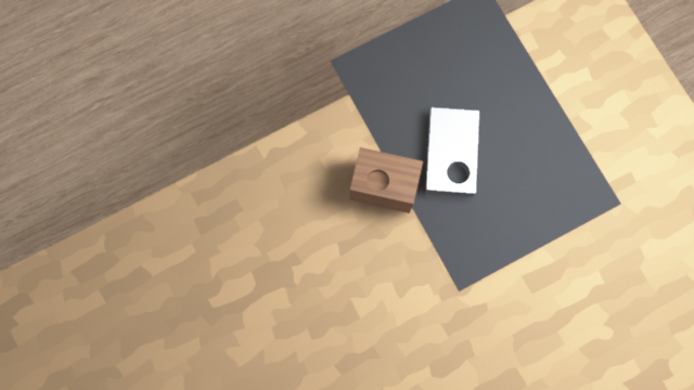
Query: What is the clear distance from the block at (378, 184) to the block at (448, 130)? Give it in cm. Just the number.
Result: 1
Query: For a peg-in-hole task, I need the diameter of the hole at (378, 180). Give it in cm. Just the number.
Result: 3
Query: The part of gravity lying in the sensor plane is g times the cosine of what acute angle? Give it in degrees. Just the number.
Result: 78
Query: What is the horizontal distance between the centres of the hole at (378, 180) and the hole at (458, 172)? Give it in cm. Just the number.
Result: 12
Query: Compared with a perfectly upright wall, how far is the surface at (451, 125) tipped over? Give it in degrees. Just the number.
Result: 90
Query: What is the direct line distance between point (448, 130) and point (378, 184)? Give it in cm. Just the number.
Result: 14
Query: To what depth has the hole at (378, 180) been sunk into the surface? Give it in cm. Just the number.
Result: 1
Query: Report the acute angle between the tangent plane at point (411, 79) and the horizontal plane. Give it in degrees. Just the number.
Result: 0
